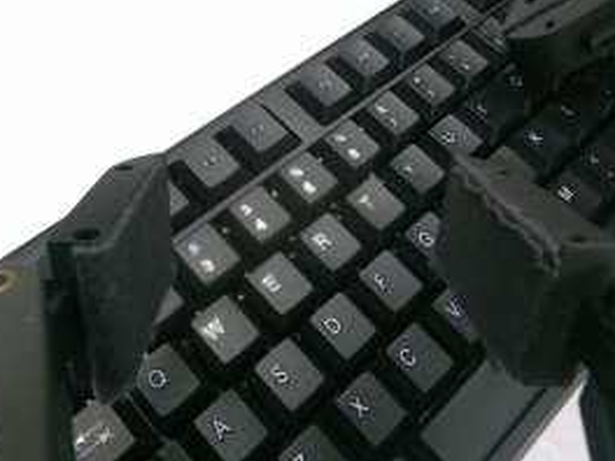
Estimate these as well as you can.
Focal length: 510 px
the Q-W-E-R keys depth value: 14.0 cm
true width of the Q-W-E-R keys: 1.6 cm
